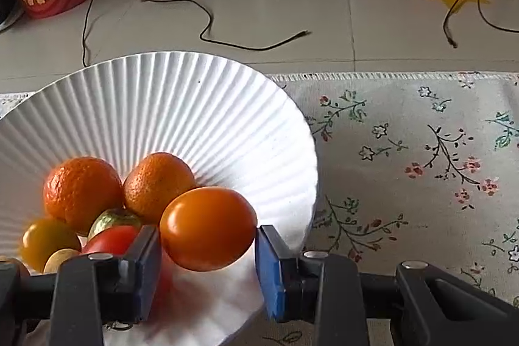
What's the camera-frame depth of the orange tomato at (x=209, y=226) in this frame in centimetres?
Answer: 13.3 centimetres
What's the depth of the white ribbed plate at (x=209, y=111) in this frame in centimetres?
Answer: 25.4 centimetres
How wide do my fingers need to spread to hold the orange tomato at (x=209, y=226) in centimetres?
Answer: 3.0 centimetres
